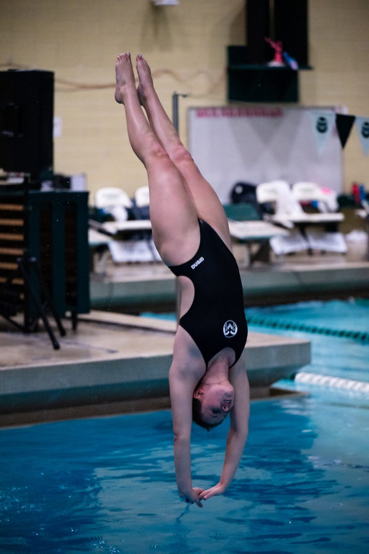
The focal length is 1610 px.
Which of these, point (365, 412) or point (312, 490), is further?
point (365, 412)

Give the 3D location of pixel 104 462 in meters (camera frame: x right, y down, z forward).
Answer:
(-0.46, 1.05, 9.17)

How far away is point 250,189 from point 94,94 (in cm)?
272

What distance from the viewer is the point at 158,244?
701 centimetres

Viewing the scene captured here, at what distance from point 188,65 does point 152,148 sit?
52.8ft

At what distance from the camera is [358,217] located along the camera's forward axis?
982 inches

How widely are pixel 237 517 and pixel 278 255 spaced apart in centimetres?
1366

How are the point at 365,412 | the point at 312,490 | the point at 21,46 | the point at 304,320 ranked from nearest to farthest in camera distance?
1. the point at 312,490
2. the point at 365,412
3. the point at 304,320
4. the point at 21,46

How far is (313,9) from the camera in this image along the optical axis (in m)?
24.3

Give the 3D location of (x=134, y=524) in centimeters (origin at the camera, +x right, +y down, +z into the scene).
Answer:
(-23, 116, 753)

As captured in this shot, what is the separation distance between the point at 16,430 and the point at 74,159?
1241cm

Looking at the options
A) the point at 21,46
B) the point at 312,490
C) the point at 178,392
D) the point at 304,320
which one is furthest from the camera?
the point at 21,46

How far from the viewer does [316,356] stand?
13.9 meters

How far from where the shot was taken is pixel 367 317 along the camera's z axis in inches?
675

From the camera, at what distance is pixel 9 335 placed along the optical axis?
11931mm

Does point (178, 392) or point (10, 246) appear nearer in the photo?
point (178, 392)

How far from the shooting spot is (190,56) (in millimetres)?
23145

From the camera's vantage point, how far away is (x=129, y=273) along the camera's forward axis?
18281 millimetres

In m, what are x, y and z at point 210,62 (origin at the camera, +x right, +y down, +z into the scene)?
(0.38, -3.11, 23.36)

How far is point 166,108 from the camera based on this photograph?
72.6 ft

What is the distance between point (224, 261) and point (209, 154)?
16709 millimetres

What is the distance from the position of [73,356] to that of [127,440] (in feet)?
2.65

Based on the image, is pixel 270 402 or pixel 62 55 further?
pixel 62 55
